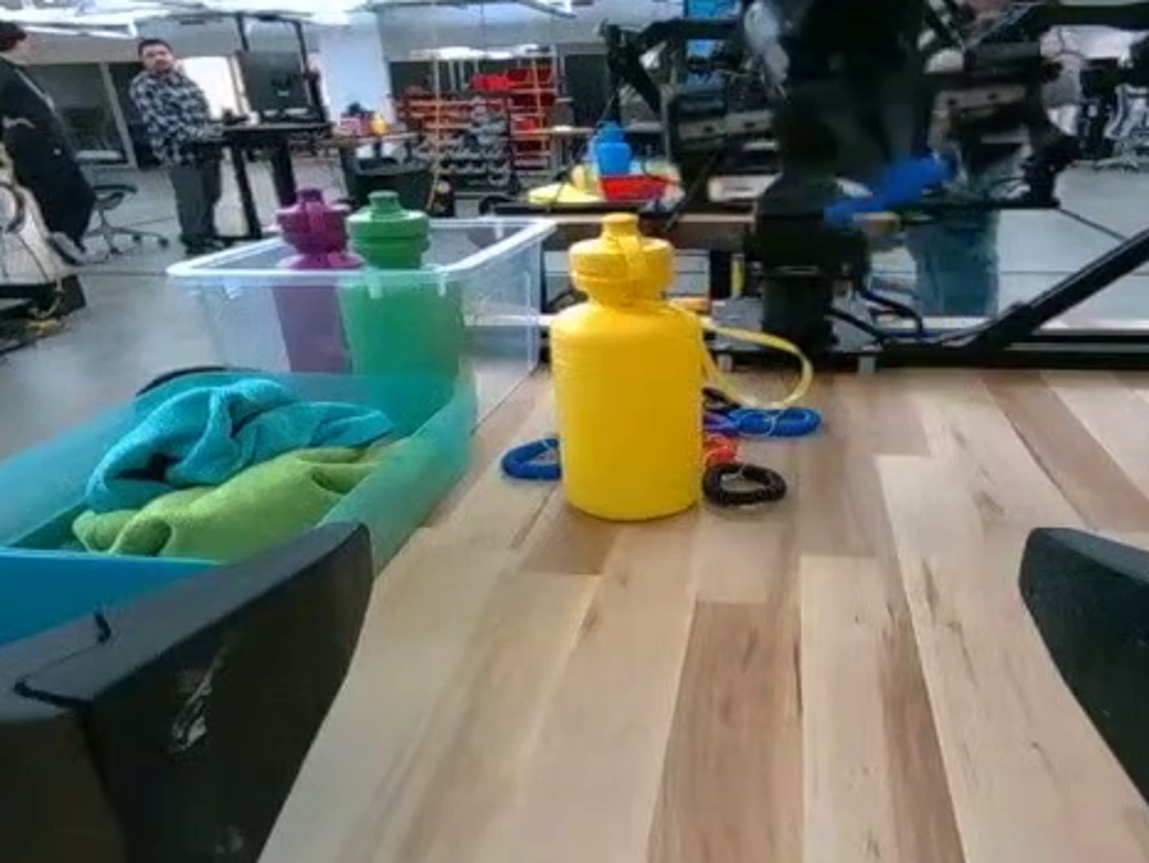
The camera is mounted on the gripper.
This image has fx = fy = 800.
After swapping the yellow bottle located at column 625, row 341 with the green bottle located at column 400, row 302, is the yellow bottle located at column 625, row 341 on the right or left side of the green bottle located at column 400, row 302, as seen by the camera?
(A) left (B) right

A

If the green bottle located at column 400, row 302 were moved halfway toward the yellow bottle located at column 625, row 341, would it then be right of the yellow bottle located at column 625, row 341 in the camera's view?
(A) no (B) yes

A

